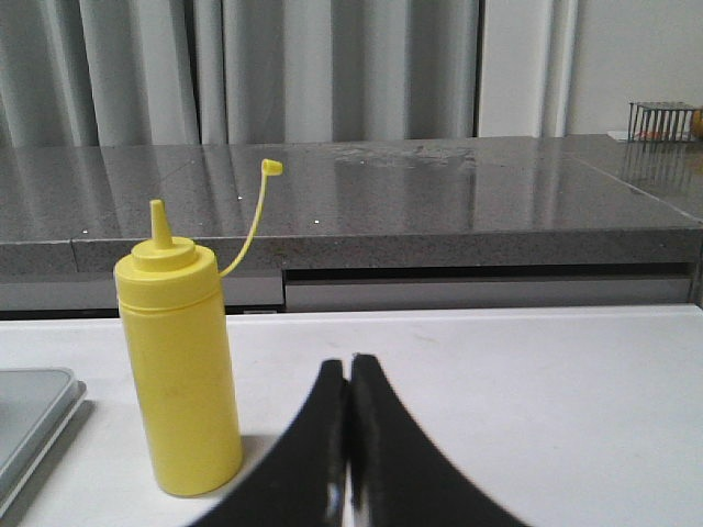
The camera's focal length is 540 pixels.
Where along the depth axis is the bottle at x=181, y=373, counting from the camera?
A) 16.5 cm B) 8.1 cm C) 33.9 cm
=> C
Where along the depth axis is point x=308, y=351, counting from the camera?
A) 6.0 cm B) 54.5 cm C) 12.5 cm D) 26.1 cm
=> B
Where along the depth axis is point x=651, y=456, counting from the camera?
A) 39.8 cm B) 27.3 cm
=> A
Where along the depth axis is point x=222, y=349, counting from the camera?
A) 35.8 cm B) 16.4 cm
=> A
